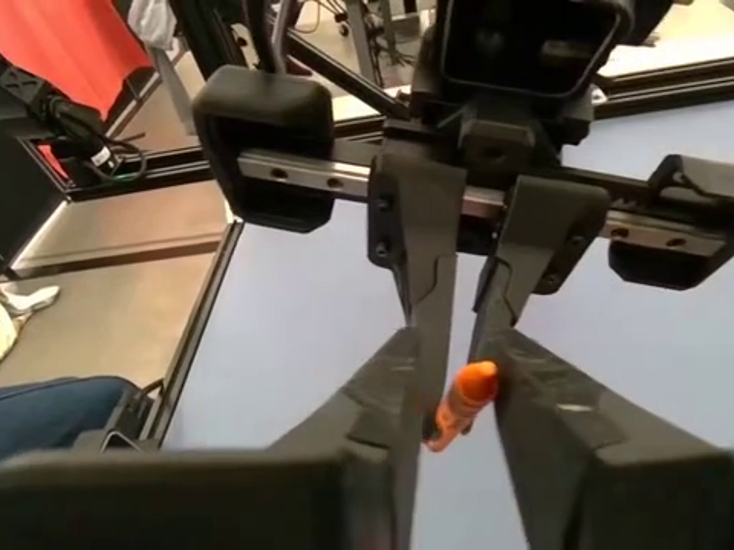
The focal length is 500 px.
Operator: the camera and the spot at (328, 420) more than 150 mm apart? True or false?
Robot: false
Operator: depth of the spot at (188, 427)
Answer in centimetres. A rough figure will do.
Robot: 41 cm
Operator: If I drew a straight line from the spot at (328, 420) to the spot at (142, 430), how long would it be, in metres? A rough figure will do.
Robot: 0.39 m
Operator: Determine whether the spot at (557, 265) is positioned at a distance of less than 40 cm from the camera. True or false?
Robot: true
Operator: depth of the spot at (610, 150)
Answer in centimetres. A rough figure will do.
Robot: 54 cm
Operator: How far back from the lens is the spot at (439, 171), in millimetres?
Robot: 149 mm
